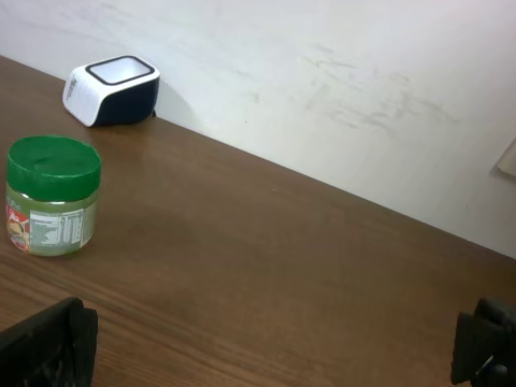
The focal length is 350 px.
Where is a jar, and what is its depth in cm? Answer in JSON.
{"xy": [54, 162], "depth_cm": 26.7}
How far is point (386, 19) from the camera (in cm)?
51.7
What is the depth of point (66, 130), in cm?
48.0
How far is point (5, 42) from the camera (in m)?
0.612
